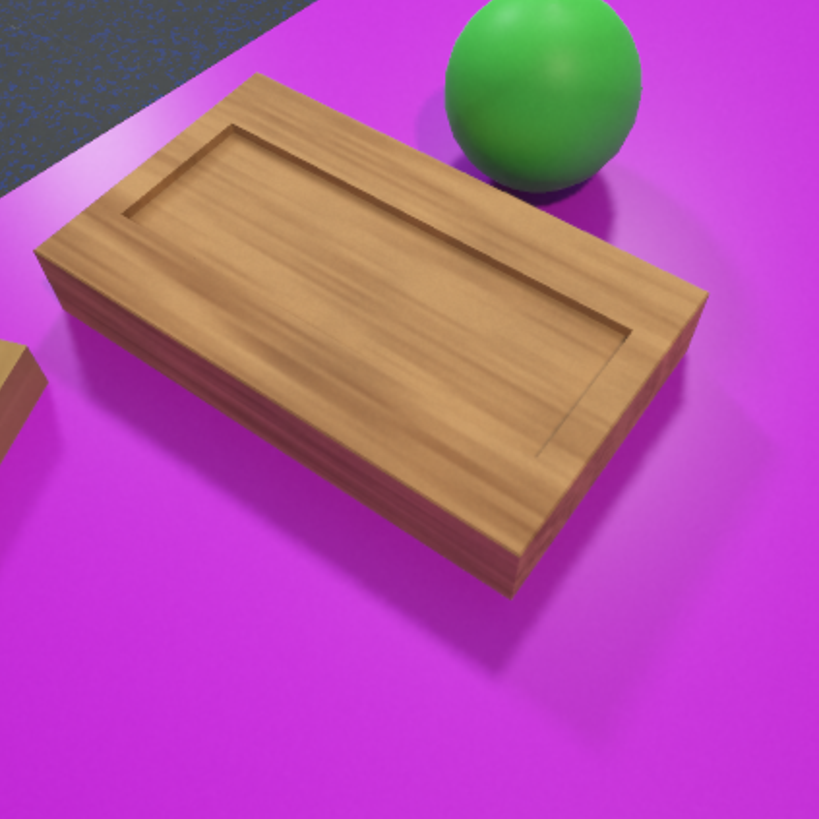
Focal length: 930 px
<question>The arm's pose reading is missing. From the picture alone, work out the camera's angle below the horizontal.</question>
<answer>57 degrees</answer>
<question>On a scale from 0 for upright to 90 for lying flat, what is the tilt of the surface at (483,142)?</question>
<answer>1 degree</answer>
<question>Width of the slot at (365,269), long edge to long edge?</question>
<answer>1.8 inches</answer>
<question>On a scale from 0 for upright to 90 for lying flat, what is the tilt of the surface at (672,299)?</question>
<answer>90 degrees</answer>
